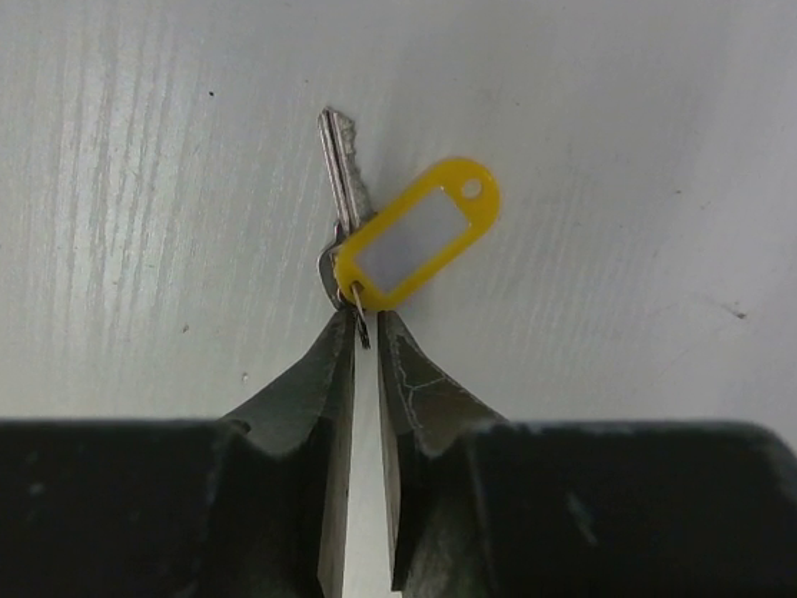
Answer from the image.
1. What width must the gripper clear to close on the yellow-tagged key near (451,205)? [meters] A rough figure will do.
0.02 meters.
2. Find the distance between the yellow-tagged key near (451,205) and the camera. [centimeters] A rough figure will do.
15 centimeters.
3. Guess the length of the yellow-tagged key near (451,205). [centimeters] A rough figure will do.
5 centimeters.
